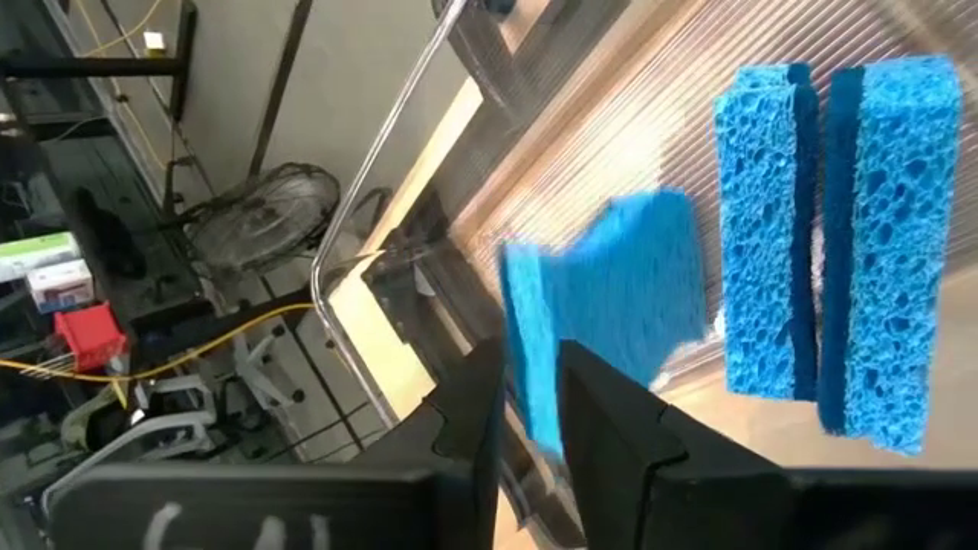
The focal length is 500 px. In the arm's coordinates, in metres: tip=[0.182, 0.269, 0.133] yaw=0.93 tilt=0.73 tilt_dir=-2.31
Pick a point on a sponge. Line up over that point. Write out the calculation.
Sponge: at (602, 312)
Going straight down, the gripper lands at: (730, 259)
Offset right in the picture ≈ -0.012 m
Offset up in the picture ≈ -0.004 m
Picture right, in the arm's axes = (cos(yaw), sin(yaw)) = (cos(0.93), sin(0.93)) = (0.598, 0.802)
Picture up, in the arm's axes = (-sin(yaw), cos(yaw)) = (-0.802, 0.598)
Move = offset right × picture right + offset up × picture up = -0.012 × (0.598, 0.802) + (-0.004) × (-0.802, 0.598) = (-0.004, -0.012) m
Target = tip + move = (0.182, 0.269) + (-0.004, -0.012) = (0.178, 0.257) m
Distance to move = √((-0.004)² + (-0.012)²) = 0.013 m
Lined up before the move (within 0.02 m)? 0.013 < 0.02, so yes
